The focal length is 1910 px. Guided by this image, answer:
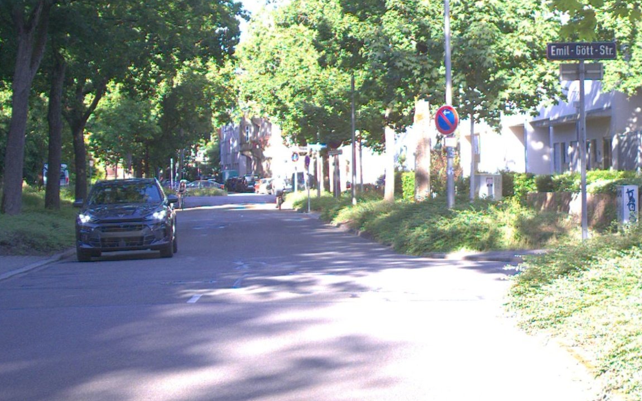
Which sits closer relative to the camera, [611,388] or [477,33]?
[611,388]

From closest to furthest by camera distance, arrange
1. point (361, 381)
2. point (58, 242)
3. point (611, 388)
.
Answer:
point (611, 388) → point (361, 381) → point (58, 242)

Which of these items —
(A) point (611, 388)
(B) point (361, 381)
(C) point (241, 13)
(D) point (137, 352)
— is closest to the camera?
(A) point (611, 388)

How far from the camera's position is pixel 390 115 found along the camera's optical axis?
220 ft

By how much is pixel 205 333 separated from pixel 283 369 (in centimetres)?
351

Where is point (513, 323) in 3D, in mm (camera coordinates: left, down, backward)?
(-1937, 1231, -19150)

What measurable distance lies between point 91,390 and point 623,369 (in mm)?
3748

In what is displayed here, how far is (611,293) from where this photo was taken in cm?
1719

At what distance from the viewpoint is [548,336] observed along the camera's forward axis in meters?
17.8

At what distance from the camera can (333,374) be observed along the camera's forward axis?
1441 centimetres

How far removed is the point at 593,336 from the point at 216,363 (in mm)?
3078

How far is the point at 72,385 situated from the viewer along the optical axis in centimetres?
1393

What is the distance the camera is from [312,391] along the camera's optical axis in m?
13.4

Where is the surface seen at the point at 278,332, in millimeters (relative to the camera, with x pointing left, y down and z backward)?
(406, 1241, -18179)

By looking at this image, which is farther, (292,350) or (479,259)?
(479,259)

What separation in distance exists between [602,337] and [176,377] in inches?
140

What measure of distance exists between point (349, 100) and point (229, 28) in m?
18.0

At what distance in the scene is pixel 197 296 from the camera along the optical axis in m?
23.6

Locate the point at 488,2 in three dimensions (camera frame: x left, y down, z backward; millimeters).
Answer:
(-3601, -4215, -40897)

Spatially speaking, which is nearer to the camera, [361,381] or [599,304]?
[361,381]

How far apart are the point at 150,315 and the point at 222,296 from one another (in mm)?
2945

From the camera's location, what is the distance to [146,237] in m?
37.0

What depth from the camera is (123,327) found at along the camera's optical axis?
19005 mm
